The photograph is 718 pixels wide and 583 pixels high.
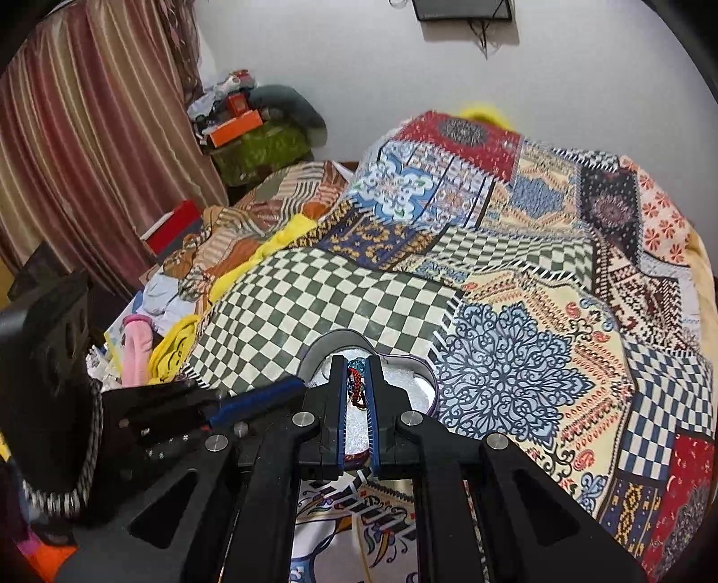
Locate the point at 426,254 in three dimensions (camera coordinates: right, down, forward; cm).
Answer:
(8.7, -4.7, 30.3)

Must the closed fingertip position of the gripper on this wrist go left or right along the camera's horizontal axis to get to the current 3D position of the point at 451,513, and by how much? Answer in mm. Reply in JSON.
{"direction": "right", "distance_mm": 20}

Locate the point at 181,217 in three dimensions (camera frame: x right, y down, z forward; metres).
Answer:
(-0.705, -0.330, 0.973)

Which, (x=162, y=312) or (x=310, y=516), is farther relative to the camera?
(x=162, y=312)

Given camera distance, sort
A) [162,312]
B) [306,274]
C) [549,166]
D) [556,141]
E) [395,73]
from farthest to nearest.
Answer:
[395,73]
[556,141]
[162,312]
[549,166]
[306,274]

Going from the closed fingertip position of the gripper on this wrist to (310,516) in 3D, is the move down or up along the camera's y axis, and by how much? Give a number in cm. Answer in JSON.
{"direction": "down", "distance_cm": 10.5}

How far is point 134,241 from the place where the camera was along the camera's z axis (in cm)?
125.0

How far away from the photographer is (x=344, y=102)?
1.233 m

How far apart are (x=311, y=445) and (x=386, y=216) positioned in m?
0.363

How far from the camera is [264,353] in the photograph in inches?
9.30

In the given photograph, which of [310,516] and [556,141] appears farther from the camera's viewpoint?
[556,141]

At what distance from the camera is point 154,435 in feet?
0.356

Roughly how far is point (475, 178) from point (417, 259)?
9.91 inches

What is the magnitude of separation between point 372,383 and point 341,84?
1551 mm

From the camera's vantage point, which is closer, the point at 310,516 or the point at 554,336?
the point at 310,516

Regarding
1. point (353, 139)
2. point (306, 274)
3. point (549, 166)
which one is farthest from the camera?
point (353, 139)

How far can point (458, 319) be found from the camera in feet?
0.685

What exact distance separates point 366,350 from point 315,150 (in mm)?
1708

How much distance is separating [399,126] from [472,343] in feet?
1.749

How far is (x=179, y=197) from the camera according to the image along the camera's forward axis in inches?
56.01

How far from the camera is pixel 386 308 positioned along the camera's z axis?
0.782 feet

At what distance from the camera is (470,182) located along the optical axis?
1.344ft

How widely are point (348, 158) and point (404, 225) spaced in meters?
1.385

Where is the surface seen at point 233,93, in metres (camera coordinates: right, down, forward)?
(-0.604, -1.056, 1.061)

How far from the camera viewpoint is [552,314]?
0.196 m

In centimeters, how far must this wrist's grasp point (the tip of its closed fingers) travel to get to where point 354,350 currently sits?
7.8

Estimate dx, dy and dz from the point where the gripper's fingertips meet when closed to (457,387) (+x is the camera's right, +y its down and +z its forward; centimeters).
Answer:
(7.8, 3.0, 5.6)
